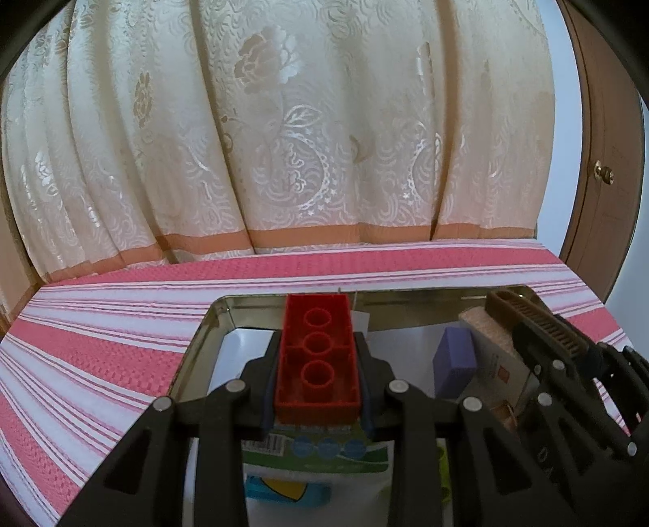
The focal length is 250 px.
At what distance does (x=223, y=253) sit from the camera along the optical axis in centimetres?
34.9

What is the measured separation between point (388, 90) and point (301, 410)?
322mm

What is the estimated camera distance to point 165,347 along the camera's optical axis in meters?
0.211

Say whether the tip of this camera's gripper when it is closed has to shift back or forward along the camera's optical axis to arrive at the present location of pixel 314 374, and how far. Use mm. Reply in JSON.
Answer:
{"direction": "back", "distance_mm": 38}

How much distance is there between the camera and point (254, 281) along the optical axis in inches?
11.64

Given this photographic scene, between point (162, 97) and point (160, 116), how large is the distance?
27 mm

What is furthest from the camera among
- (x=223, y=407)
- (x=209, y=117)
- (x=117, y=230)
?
(x=117, y=230)

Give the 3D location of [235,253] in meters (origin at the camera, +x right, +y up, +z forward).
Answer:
(-0.120, 0.035, 0.350)

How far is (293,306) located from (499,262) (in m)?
0.337

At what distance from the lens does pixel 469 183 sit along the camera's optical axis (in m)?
0.288

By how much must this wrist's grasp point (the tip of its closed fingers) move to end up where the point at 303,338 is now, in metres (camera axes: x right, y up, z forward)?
(-0.006, 0.007, -0.020)

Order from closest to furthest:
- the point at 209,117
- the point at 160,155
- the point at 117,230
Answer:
the point at 209,117 → the point at 160,155 → the point at 117,230

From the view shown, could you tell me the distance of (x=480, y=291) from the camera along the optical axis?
0.599 ft

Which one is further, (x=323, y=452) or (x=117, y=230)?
(x=117, y=230)

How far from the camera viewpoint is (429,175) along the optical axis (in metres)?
0.290

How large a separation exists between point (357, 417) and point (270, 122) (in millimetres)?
296

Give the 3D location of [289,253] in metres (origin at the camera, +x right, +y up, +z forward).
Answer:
(-0.039, 0.034, 0.344)

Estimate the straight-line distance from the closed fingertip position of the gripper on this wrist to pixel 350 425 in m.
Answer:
0.052

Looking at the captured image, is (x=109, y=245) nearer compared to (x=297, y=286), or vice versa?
(x=297, y=286)

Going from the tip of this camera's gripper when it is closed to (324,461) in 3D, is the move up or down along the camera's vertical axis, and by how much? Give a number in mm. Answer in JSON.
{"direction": "down", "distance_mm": 38}

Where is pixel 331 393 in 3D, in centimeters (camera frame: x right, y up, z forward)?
(0.5, -4.4, 8.8)

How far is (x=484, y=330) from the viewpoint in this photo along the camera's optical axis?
138mm

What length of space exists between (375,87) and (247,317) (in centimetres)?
29.3

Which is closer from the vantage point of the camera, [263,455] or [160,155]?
[263,455]

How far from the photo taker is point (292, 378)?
0.095 meters

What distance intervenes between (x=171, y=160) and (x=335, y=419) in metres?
0.337

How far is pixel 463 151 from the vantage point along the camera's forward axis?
254 mm
